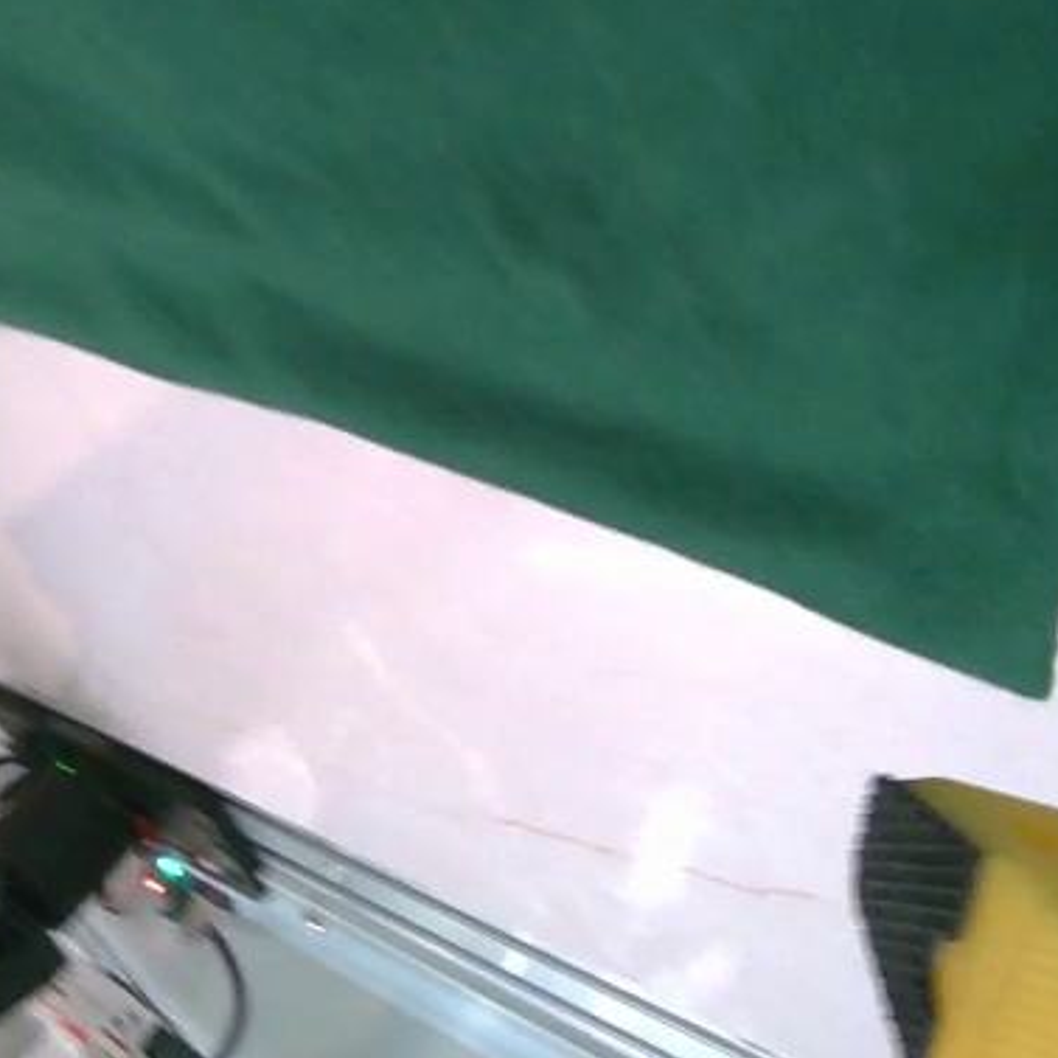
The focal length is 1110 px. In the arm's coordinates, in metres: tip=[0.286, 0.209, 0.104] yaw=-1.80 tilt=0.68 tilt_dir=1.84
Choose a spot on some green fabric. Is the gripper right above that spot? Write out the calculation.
Green fabric: at (680, 144)
Spot straight below the gripper: (793, 338)
Gap right in the image ~ -0.020 m
Gap up in the image ~ 0.022 m
Image right, in the arm's axes = (cos(yaw), sin(yaw)) = (cos(-1.80), sin(-1.80)) = (-0.227, -0.974)
Image up, in the arm's axes = (-sin(yaw), cos(yaw)) = (0.974, -0.227)
Move = gap right * image right + gap up * image up = -0.020 * (-0.227, -0.974) + 0.022 * (0.974, -0.227) = (0.026, 0.014) m
New position = tip + move = (0.286, 0.209) + (0.026, 0.014) = (0.312, 0.223) m
Length of the move = sqrt(0.026**2 + 0.014**2) = 0.030 m
Lined up (within 0.02 m)? 0.030 >= 0.02, so no
